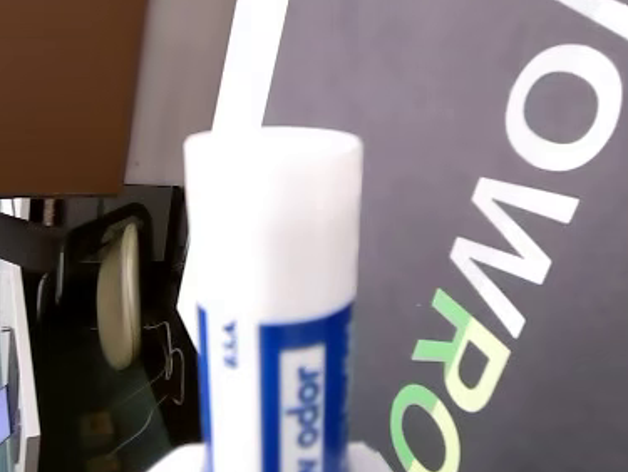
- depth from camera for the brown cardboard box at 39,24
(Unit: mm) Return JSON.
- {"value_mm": 651}
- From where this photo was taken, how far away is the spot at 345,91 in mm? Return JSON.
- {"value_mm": 283}
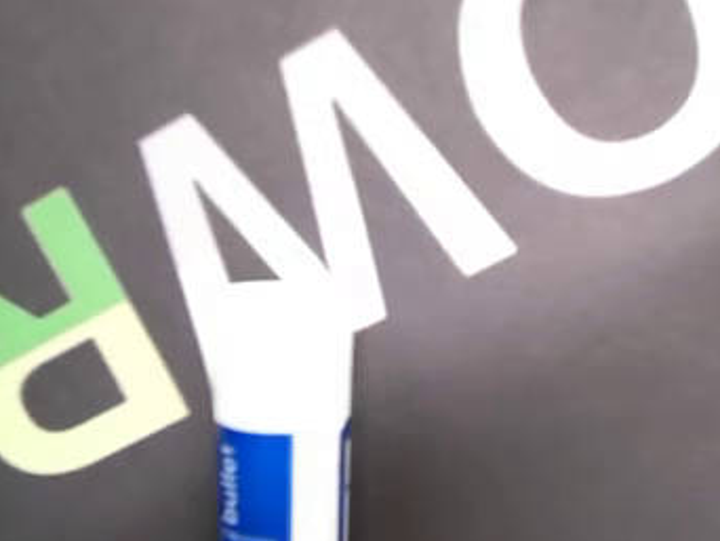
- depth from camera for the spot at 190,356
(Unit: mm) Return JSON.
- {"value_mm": 114}
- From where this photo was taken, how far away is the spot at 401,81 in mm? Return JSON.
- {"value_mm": 105}
